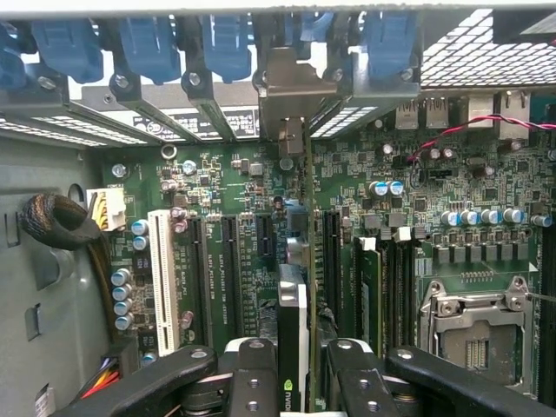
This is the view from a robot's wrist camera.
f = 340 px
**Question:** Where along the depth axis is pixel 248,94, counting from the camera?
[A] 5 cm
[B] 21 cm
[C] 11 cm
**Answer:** B

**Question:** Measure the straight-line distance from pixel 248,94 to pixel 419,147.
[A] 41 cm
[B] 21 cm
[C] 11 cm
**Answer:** C

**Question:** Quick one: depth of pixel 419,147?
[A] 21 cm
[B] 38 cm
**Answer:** A

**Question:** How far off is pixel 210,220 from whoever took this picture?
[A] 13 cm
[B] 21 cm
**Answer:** B

